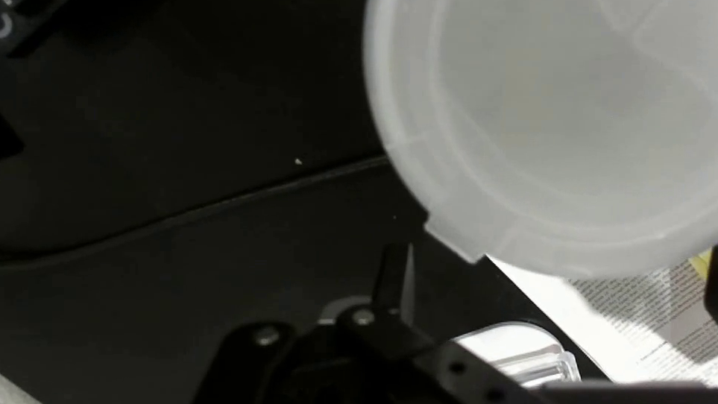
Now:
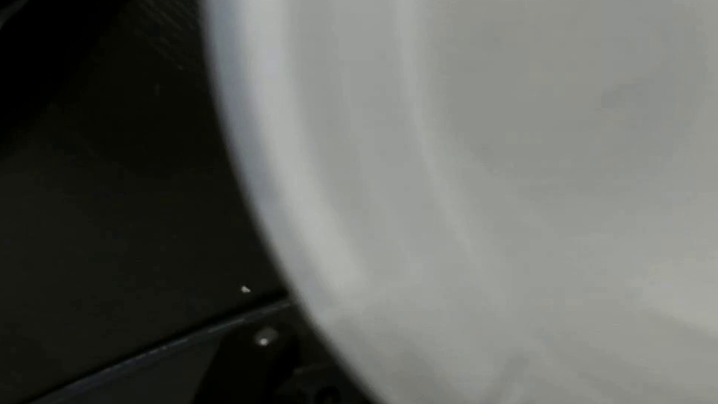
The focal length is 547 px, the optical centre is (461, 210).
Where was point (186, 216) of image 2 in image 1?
[258, 99]
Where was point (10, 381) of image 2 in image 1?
[117, 215]
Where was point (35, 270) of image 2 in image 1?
[142, 131]
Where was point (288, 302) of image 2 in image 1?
[331, 173]
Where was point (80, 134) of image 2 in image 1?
[183, 26]
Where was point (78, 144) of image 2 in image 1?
[181, 34]
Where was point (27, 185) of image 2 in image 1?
[140, 63]
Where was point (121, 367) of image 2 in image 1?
[200, 213]
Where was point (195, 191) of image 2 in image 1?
[266, 80]
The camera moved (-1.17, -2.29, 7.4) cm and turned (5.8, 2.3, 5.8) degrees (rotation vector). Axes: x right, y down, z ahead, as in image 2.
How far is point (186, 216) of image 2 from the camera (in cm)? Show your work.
Match in image 1: (258, 99)
Lens distortion: small
With the camera's turn undone = (258, 99) rotated by (-5.8, -2.3, -5.8) degrees = (228, 176)
Disparity in x = 228 − 186 = 42 px
Pixels from centre = 228 − 461 = -233 px
Depth = (focal length × move right − pixels from centre × move ahead) / disparity = (547 × (-1.17) − (-233) × 7.4) / 42 = (-639.99 − (-1724.2)) / 42 = 1084.21 / 42 = 25.8 cm
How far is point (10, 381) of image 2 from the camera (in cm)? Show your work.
Match in image 1: (117, 215)
Lens distortion: small
With the camera's turn undone = (117, 215) rotated by (-5.8, -2.3, -5.8) degrees = (87, 309)
Disparity in x = 87 − 10 = 77 px
Pixels from centre = 87 − 461 = -374 px
Depth = (focal length × move right − pixels from centre × move ahead) / disparity = (547 × (-1.17) − (-374) × 7.4) / 77 = (-639.99 − (-2767.6)) / 77 = 2127.61 / 77 = 27.6 cm
